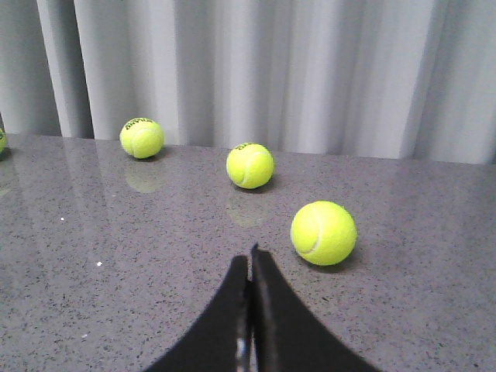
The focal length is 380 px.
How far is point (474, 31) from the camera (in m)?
0.604
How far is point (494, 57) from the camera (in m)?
0.606
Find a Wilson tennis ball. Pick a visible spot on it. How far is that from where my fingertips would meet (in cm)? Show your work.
Where the fingertips would meet: pixel (255, 281), depth ≈ 11.7 cm
Wilson tennis ball: pixel (142, 136), depth ≈ 60.3 cm
Forward = object depth - fingertip depth = 60.3 - 11.7 = 48.6 cm
Right of the fingertips ≈ -16.6 cm
Down from the fingertips ≈ -9.7 cm
Straight-line distance = √(forward² + right² + down²) = √(48.6² + (-16.6)² + (-9.7)²) = 52.3 cm
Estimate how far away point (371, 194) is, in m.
0.553
